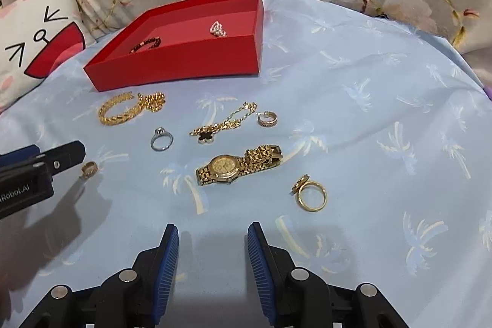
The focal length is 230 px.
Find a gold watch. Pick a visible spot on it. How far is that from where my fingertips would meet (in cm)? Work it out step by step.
Where the fingertips would meet: pixel (214, 237), depth ≈ 12.9 cm
Gold watch: pixel (224, 167), depth ≈ 16.5 cm
Ahead = object depth − fingertip depth = 16.5 − 12.9 = 3.6 cm
Right of the fingertips ≈ 0.8 cm
Down from the fingertips ≈ -4.1 cm
Straight-line distance = √(ahead² + right² + down²) = √(3.6² + 0.8² + (-4.1)²) = 5.5 cm
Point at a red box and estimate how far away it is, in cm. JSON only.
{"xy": [189, 52], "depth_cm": 23.6}
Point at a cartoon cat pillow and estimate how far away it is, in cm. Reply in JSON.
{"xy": [37, 35], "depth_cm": 39.5}
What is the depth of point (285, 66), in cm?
25.5
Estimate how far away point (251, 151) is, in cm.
16.6
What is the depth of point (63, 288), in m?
0.065
